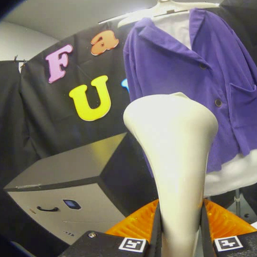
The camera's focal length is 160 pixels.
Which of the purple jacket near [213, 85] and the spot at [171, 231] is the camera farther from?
the purple jacket near [213, 85]
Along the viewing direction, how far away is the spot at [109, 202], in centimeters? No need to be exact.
30 cm
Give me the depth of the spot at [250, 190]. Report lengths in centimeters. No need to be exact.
92 cm
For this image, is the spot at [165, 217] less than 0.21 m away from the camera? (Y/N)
Y
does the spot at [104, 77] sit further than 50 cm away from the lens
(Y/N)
Y
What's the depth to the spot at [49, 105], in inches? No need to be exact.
44 in
